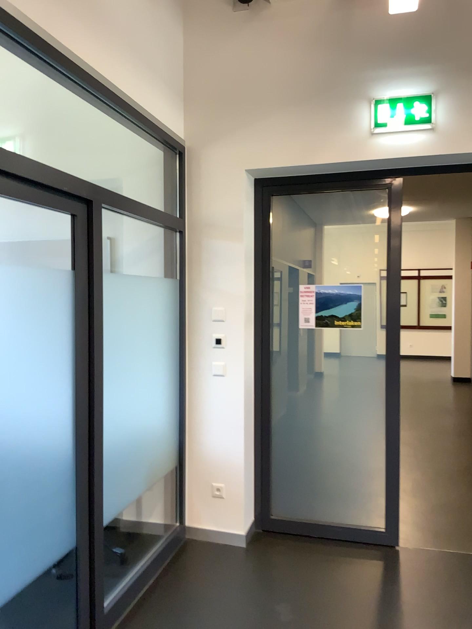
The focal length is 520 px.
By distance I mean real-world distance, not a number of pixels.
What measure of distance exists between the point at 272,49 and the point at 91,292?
80.4 inches

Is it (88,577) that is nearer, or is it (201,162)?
(88,577)

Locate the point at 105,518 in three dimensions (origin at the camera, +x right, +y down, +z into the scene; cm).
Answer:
(-64, 105, 262)

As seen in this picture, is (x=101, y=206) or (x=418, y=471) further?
(x=418, y=471)

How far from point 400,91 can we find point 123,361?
2247 millimetres

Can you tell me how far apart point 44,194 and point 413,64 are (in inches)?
90.3

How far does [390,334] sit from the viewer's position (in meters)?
3.38

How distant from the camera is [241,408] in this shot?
344cm

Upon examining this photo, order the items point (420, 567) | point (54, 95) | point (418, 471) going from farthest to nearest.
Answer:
point (418, 471), point (54, 95), point (420, 567)

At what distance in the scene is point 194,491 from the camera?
3.53m

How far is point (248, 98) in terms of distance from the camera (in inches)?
133

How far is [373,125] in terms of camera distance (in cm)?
315

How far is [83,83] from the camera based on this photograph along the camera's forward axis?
92.0 inches

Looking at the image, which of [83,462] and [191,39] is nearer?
[83,462]

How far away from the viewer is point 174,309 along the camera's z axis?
138 inches

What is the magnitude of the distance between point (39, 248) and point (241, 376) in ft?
5.70

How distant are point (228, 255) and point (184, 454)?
136 centimetres

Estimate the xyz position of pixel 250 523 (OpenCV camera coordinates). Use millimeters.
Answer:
(105, 1440, 3504)

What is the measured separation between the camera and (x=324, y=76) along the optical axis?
3238 mm

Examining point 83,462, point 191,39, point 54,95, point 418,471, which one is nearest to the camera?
point 83,462

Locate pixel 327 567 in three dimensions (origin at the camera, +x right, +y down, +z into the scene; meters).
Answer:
(0.55, 1.54, 3.12)

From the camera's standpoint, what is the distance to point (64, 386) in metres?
2.24

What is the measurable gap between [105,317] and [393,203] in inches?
77.6
